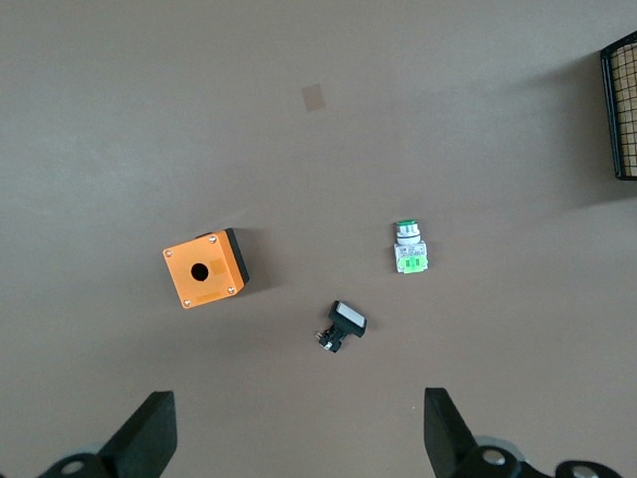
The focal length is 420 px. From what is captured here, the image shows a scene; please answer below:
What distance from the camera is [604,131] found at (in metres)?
0.497

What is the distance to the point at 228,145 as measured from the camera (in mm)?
540

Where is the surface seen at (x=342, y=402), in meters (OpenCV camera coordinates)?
(0.033, 0.226, 0.582)

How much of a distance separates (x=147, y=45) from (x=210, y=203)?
0.210 meters

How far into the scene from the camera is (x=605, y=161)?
0.502m

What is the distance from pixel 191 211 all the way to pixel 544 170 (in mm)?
451

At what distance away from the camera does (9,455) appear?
641 millimetres

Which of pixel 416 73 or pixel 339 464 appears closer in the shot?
pixel 416 73

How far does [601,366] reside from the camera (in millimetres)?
542

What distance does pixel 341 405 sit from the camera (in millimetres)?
583

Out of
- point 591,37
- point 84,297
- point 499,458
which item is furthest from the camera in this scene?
point 84,297

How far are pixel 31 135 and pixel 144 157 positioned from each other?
155mm

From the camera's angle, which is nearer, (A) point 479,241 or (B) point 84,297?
(A) point 479,241

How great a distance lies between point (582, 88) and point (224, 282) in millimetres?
484

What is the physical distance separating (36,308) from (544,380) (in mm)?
707

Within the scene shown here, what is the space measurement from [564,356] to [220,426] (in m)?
0.482

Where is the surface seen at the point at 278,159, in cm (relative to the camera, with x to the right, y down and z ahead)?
(-5.1, -10.1, 53.7)

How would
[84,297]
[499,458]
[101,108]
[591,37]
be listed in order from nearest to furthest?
[499,458], [591,37], [101,108], [84,297]

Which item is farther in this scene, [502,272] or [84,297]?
[84,297]

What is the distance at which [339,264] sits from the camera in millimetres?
552

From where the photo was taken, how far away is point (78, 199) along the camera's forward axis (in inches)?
22.38

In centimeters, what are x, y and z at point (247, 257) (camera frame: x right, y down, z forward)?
(-9.3, 2.4, 56.0)

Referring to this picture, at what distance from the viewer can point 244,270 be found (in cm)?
55.2
